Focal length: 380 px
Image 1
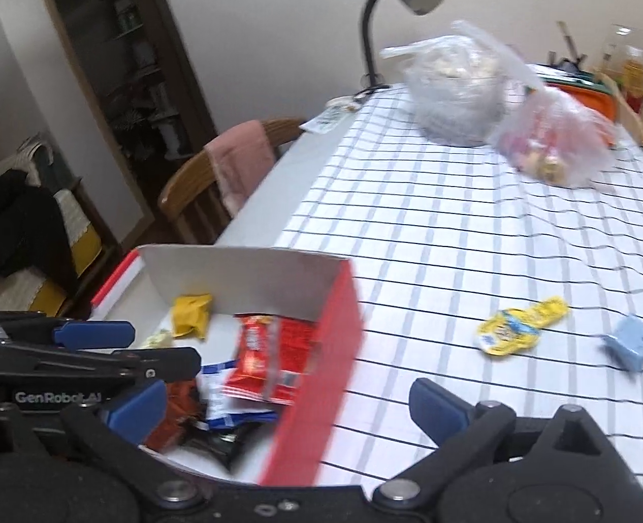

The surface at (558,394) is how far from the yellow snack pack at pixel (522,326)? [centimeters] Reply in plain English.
Somewhere around 8.4 centimetres.
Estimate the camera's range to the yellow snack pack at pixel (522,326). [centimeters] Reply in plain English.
Close to 35.6 centimetres.
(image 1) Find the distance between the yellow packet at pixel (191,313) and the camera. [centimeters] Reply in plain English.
Maybe 43.7 centimetres.
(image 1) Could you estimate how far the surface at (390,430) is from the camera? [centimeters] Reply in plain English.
Somewhere near 31.6 centimetres.
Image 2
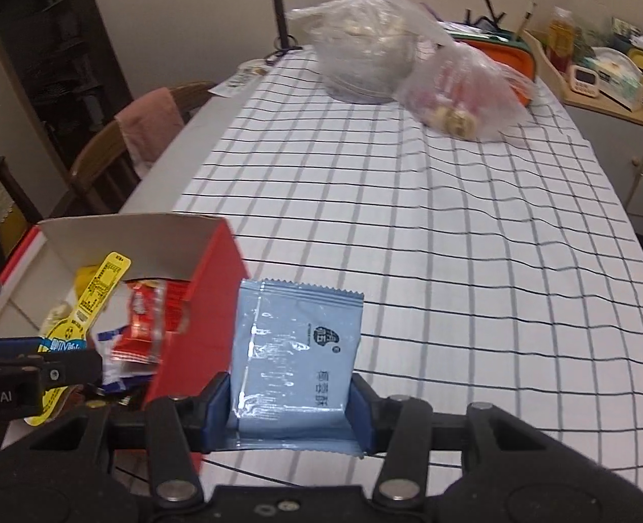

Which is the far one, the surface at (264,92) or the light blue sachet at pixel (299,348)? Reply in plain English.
It would be the surface at (264,92).
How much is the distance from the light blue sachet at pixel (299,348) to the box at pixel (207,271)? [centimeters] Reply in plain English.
roughly 18.4 centimetres
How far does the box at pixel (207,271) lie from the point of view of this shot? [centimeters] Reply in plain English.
Roughly 29.9 centimetres.
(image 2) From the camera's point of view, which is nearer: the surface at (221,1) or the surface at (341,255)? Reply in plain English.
That's the surface at (341,255).
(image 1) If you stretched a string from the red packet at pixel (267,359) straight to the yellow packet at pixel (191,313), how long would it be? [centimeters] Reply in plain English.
About 15.5 centimetres, straight-line.
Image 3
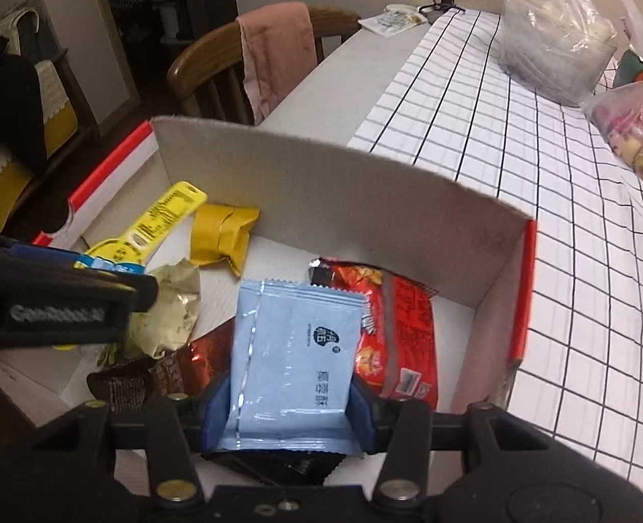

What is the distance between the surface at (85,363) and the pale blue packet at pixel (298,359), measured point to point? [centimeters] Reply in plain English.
Best guess: 21.4 centimetres.
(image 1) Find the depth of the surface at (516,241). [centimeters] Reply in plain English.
Its depth is about 46.1 centimetres.
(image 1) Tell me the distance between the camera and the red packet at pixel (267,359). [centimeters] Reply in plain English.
33.0 centimetres.
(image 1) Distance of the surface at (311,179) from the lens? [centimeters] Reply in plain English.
The depth is 68.0 centimetres.
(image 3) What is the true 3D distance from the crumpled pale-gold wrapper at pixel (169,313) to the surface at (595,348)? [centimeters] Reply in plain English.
That's roughly 34.2 centimetres.
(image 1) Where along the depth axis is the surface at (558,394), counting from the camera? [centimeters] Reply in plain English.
The camera is 29.8 centimetres from the surface at (558,394).
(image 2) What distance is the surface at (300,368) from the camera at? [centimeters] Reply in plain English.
Around 13.3 centimetres.
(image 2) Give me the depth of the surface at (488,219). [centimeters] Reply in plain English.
It's 44.6 centimetres away.
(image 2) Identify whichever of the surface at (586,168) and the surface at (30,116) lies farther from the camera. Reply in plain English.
The surface at (30,116) is deeper.
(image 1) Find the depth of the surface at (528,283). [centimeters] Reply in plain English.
About 40.6 centimetres.
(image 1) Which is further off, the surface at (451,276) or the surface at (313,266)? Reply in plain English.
The surface at (451,276) is deeper.
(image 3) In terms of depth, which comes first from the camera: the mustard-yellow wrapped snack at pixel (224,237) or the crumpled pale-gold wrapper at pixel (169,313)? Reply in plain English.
The crumpled pale-gold wrapper is nearer the lens.
